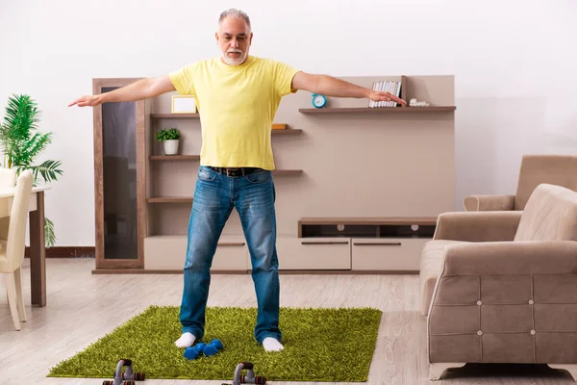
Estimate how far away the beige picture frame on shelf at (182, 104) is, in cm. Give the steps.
Edges: (171, 104), (195, 104)
Physical size ~ 19.9 cm
Apparent size = 195 - 171 = 24 px
Focal length ~ 810 px
Distance from the camera = focal length * physical size / apparent size = 810 * 19.9 / 24 = 671.6 cm
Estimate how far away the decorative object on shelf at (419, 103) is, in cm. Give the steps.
Edges: (408, 102), (429, 103)
Physical size ~ 16.4 cm
Apparent size = sqrt((429 - 408)**2 + (103 - 102)**2) = 21 px
Distance from the camera = focal length * physical size / apparent size = 810 * 16.4 / 21 = 632.6 cm
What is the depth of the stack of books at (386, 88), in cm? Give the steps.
Edges: (372, 88), (401, 88)
Physical size ~ 22.4 cm
Apparent size = 401 - 372 = 29 px
Distance from the camera = focal length * physical size / apparent size = 810 * 22.4 / 29 = 625.7 cm
